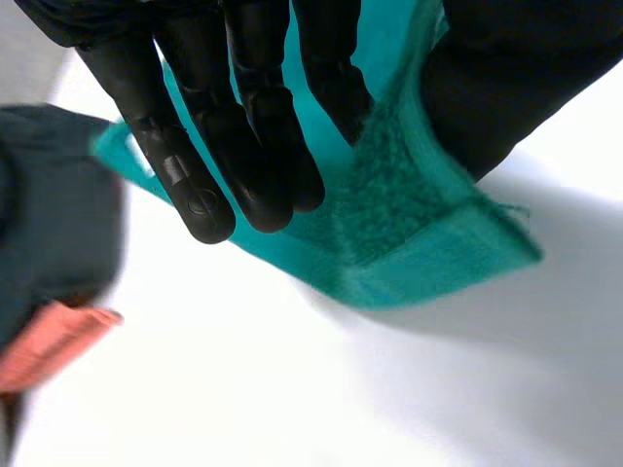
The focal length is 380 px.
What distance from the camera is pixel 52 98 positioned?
0.64 m

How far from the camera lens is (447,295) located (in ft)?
0.49

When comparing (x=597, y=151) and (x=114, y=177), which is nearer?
(x=597, y=151)

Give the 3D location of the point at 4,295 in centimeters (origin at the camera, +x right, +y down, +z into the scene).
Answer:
(-25.2, 4.8, 31.0)

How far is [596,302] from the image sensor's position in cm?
12.5

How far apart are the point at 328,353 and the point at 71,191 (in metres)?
0.29

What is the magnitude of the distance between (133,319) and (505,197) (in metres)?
0.27

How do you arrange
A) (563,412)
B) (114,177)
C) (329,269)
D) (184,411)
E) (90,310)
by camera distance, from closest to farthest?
(563,412), (329,269), (184,411), (90,310), (114,177)

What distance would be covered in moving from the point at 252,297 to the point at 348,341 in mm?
68

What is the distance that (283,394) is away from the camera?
0.18 meters

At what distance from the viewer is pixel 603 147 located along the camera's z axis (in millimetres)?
131

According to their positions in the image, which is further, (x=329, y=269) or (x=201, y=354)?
(x=201, y=354)

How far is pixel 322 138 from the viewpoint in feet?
0.71

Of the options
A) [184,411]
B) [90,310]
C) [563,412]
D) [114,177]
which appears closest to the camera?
[563,412]

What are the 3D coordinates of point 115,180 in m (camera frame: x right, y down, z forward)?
(-0.185, -0.053, 0.357)

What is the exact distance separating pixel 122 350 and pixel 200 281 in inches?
3.86

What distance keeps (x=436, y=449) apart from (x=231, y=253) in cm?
15.4

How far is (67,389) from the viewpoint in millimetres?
325

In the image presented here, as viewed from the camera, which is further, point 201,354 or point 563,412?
point 201,354

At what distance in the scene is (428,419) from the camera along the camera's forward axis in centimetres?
14.1

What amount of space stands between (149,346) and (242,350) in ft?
0.32

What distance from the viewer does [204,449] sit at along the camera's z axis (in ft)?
0.69

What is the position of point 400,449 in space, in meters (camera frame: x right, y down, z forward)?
(0.034, 0.081, 0.145)
